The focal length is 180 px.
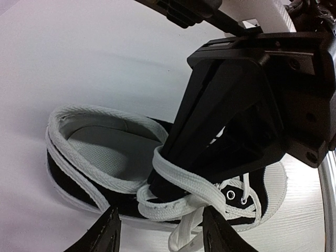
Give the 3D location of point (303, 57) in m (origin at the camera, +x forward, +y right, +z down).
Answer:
(0.053, 0.056, -0.026)

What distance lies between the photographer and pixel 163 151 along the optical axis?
95 mm

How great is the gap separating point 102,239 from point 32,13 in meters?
0.41

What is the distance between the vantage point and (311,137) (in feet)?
0.23

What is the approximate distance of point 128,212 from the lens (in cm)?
10.6

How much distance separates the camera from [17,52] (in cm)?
19.9

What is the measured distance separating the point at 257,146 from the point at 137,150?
91mm

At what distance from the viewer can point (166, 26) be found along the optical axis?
31.6cm

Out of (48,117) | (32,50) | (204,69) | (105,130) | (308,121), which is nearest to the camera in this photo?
(308,121)

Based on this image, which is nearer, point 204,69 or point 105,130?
point 204,69

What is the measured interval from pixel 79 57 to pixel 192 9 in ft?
0.69

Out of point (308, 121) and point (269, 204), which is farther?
point (269, 204)

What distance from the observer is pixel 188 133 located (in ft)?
0.27

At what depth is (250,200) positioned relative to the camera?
0.452ft

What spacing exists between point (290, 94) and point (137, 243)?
0.16 meters

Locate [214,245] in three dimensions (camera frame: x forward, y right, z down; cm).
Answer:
(7.1, 2.5, 6.0)

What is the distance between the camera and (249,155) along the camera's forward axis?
0.10 metres
